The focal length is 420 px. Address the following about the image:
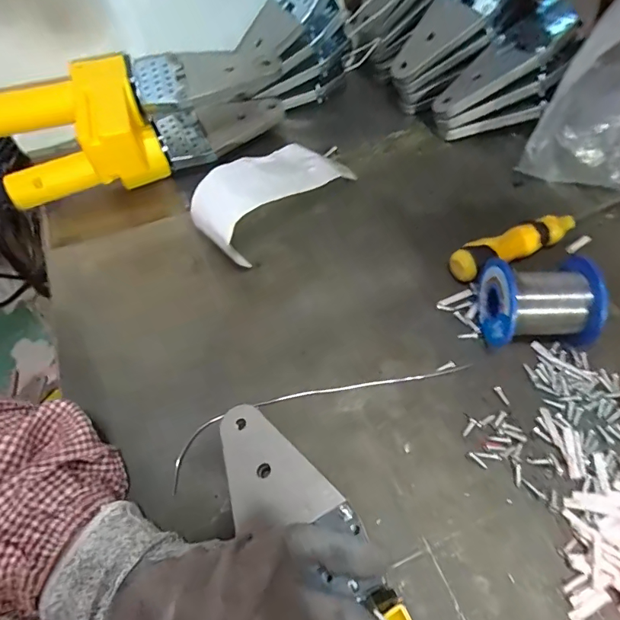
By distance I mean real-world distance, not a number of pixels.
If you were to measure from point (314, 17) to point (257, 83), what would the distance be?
0.090 m

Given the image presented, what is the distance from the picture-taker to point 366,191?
42.9cm

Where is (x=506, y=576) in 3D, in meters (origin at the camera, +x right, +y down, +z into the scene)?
(0.113, 0.153, 0.242)

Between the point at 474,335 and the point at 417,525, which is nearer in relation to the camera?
the point at 417,525

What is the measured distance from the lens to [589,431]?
11.05 inches

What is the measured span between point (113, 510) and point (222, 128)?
15.19 inches

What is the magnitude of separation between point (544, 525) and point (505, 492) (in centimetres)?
2.6

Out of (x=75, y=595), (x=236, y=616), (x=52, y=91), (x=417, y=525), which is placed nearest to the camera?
(x=236, y=616)

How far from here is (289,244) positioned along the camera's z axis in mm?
382

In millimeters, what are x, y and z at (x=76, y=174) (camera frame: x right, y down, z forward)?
(-217, -126, 393)

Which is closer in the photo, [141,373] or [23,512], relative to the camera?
[23,512]

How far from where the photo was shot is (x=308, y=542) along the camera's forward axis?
19.2 cm

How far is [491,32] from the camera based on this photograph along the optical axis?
0.442 m

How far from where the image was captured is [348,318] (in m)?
0.339

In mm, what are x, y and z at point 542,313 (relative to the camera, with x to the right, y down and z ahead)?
(156, 2, 284)

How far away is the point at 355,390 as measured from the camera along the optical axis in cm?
30.5

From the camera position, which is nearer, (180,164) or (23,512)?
(23,512)

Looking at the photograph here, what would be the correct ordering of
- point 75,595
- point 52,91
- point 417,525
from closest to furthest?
point 75,595 → point 417,525 → point 52,91

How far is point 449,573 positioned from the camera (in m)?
0.245

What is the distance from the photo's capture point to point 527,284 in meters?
0.301

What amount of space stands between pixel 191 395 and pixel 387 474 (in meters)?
0.150

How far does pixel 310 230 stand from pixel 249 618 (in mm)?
292

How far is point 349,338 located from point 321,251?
89mm
